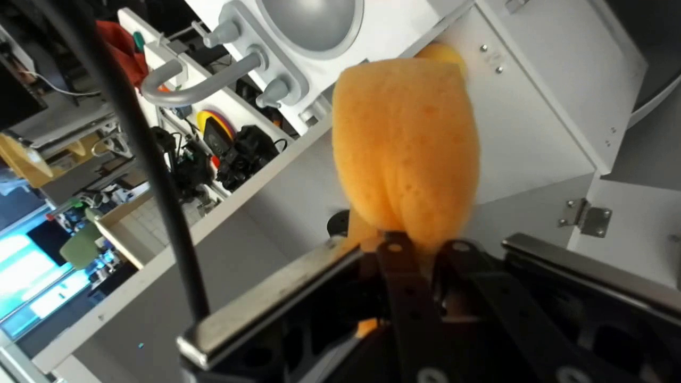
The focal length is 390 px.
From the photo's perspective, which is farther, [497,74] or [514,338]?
[497,74]

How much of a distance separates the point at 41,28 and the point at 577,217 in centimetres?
197.4

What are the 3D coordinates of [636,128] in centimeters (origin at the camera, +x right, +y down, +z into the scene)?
(41.3, -8.9, 54.4)

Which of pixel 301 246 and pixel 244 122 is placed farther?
pixel 244 122

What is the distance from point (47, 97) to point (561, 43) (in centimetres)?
227.7

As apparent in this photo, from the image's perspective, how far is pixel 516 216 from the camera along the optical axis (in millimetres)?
496

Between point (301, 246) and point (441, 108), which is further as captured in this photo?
point (301, 246)

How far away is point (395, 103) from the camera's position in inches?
5.39

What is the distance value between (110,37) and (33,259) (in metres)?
3.727

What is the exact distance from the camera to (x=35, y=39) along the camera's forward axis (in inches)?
64.07

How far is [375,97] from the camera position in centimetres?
14.1

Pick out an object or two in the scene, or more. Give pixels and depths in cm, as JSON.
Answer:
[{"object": "sink", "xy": [314, 24], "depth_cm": 46.8}]

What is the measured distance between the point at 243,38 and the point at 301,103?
0.119 metres

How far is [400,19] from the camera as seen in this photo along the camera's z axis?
39.8 cm

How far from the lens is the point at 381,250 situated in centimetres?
12.6

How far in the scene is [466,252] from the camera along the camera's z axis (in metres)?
0.125

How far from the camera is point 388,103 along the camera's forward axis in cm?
13.8

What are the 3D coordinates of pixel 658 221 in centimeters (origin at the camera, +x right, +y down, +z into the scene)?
(31.4, 2.9, 38.5)
